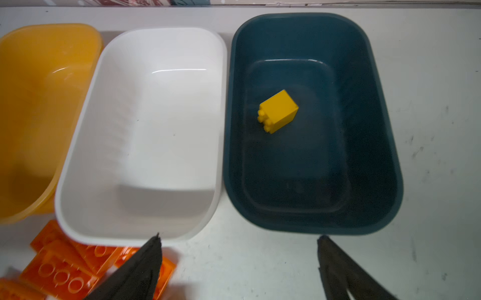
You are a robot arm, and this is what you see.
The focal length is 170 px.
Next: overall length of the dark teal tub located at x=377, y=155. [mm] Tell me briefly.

245 millimeters, roughly.

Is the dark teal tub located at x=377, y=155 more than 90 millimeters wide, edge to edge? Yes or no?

Yes.

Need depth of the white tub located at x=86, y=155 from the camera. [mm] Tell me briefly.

188 millimeters.

